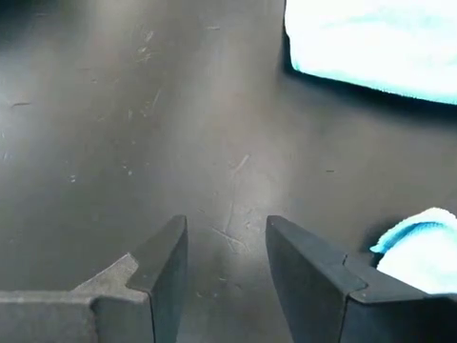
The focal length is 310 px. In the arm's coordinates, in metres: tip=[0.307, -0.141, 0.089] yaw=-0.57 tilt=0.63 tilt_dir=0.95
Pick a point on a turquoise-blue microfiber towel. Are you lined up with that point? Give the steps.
Turquoise-blue microfiber towel: pixel (430, 257)
Spot straight below the gripper: (211, 244)
Error right in the picture ≈ 0.126 m
Error up in the picture ≈ -0.009 m
Picture right, in the arm's axes = (cos(yaw), sin(yaw)) = (cos(-0.57), sin(-0.57)) = (0.842, -0.540)
Picture up, in the arm's axes = (-sin(yaw), cos(yaw)) = (0.540, 0.842)
Move = error right * picture right + error up * picture up = 0.126 * (0.842, -0.540) + (-0.009) * (0.540, 0.842) = (0.101, -0.076) m
Goal = tip + move = (0.307, -0.141) + (0.101, -0.076) = (0.408, -0.217) m
Length of the move = sqrt(0.101^2 + (-0.076)^2) = 0.126 m
Lined up (within 0.02 m)? 0.126 >= 0.02, so no
